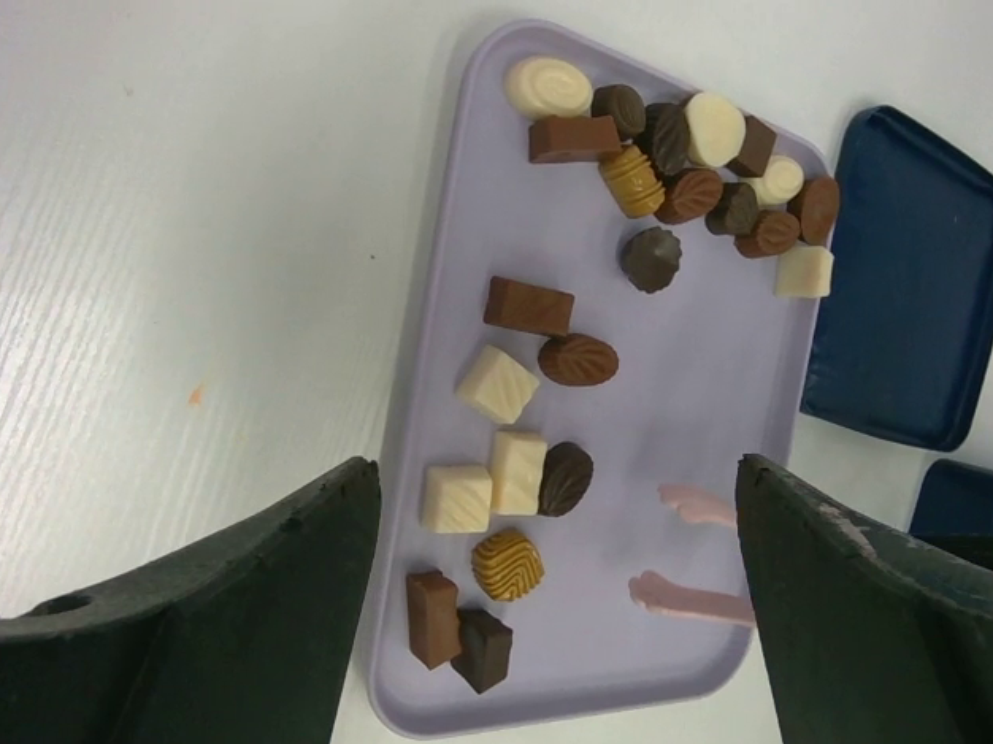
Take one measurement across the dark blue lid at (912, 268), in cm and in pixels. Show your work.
Actual size ≈ 19.0 cm
Endpoints: (876, 435), (941, 138)
Size in pixels = √((941 − 876)² + (435 − 138)²) = 304 px
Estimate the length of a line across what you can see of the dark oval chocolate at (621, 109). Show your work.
Actual size ≈ 2.6 cm
Endpoints: (597, 89), (643, 127)
Size in pixels = √((643 − 597)² + (127 − 89)²) = 60 px
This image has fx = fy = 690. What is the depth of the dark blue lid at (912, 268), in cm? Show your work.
Distance = focal length × actual size / size in pixels = 690 × 19.0 / 304 = 43.1 cm
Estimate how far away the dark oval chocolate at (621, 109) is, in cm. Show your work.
Distance = focal length × actual size / size in pixels = 690 × 2.6 / 60 = 29.9 cm
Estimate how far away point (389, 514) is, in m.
0.28
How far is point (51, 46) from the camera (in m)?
0.21
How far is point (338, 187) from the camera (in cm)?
25.5
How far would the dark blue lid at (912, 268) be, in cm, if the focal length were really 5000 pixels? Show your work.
Distance = focal length × actual size / size in pixels = 5000 × 19.0 / 304 = 312.5 cm
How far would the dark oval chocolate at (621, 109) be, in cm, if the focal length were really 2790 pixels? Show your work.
Distance = focal length × actual size / size in pixels = 2790 × 2.6 / 60 = 120.9 cm
